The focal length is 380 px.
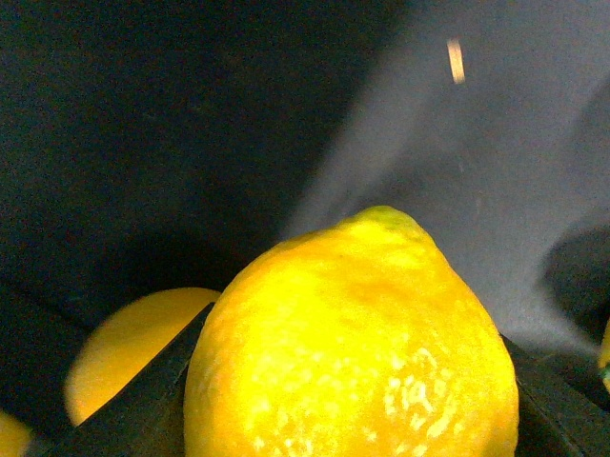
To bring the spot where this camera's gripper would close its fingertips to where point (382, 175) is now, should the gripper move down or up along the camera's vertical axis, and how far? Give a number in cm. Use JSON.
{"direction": "up", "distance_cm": 4.8}

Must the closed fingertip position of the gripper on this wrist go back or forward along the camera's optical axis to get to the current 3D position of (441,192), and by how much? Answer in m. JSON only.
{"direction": "forward", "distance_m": 0.067}

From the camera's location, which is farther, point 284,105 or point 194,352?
point 284,105

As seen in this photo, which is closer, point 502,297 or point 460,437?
point 460,437

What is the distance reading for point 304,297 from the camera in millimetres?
63

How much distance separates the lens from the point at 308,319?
61mm

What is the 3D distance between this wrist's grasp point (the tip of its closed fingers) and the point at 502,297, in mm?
107

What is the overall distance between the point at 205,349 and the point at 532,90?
0.16 meters

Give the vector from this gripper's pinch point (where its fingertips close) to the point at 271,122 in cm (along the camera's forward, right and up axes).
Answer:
(7.5, -2.4, 7.4)

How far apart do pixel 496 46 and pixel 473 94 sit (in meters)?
0.02

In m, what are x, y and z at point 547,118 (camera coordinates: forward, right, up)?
(0.151, 0.097, 0.046)

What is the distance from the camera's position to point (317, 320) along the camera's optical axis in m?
0.06

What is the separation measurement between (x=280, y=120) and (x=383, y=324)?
5.27 inches

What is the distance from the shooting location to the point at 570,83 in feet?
0.48

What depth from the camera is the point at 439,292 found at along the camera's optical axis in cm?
6.7

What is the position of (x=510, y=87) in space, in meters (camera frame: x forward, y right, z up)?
(0.152, 0.083, 0.059)

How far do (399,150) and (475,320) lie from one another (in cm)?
11.3

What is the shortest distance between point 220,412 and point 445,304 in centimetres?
4.1

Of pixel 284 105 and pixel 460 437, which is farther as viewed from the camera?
pixel 284 105

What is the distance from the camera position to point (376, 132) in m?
0.17

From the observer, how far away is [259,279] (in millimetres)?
68

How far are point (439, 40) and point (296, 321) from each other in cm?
14.4

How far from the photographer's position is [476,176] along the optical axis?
0.532ft

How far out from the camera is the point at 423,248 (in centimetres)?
7.5

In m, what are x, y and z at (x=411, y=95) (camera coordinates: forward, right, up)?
(0.162, 0.045, 0.059)
